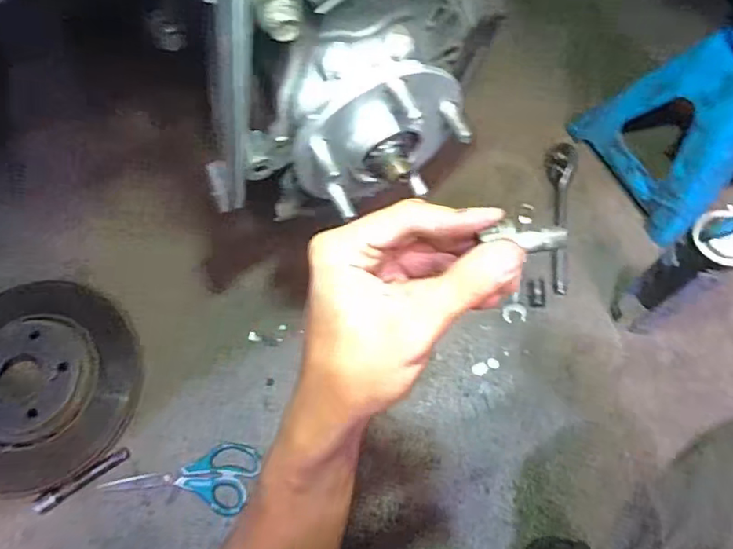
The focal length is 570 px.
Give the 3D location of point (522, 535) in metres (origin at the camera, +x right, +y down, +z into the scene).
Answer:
(0.190, 0.318, 0.699)

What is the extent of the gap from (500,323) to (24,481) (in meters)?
0.685

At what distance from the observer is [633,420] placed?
754 mm

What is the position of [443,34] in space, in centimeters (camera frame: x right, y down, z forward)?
(5.9, -18.3, 44.0)

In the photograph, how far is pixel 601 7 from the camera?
95.4 cm

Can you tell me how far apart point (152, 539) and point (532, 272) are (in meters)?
0.614

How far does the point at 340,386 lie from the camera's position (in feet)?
0.904

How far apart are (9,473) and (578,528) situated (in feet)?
2.406

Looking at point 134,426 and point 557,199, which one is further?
point 557,199

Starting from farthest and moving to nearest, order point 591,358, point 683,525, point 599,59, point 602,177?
point 599,59 → point 602,177 → point 591,358 → point 683,525

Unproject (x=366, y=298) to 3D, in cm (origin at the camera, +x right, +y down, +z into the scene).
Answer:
(0.0, 1.2, 27.6)

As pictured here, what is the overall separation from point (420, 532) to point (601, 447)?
0.847ft

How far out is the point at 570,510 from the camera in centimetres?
71.0

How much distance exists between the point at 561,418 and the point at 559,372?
0.203ft

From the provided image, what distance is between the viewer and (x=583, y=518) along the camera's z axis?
705 millimetres

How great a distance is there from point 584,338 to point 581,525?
0.243 metres

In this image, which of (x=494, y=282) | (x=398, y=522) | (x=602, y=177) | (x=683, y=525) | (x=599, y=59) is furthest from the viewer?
(x=599, y=59)

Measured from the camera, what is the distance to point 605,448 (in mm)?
742

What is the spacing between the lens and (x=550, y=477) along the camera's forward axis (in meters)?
0.731

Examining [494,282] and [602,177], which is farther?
[602,177]

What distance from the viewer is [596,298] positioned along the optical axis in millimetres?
812

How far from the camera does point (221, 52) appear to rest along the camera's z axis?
365 mm

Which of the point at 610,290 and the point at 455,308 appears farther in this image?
the point at 610,290
